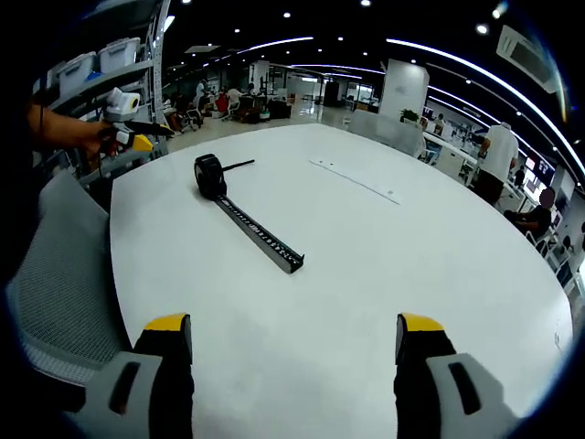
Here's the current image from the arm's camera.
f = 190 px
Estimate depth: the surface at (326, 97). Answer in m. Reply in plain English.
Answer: About 5.30 m.
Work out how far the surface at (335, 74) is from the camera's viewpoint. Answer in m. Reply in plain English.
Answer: The camera is 5.05 m from the surface at (335, 74).
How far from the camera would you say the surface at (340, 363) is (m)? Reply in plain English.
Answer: About 0.17 m.
